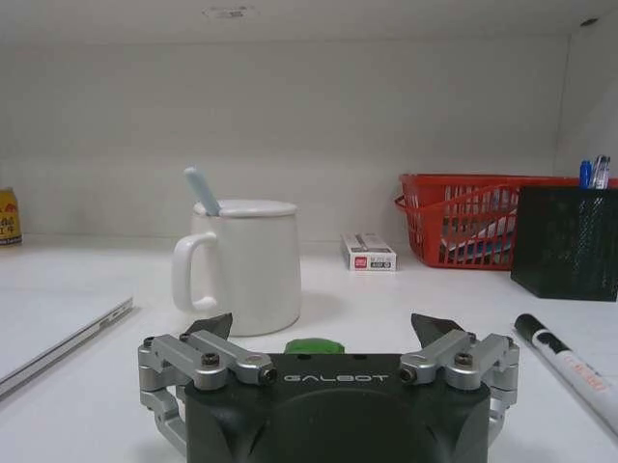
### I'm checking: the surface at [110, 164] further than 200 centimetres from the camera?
no

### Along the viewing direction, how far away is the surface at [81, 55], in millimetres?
The depth is 643 millimetres.

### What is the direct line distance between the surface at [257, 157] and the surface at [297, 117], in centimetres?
Roughly 9.5 centimetres.

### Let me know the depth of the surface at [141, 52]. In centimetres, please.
Depth: 63.1 centimetres.

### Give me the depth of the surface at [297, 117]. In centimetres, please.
Depth: 62.3 centimetres.

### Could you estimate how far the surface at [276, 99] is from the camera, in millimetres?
The camera is 622 millimetres from the surface at [276, 99].

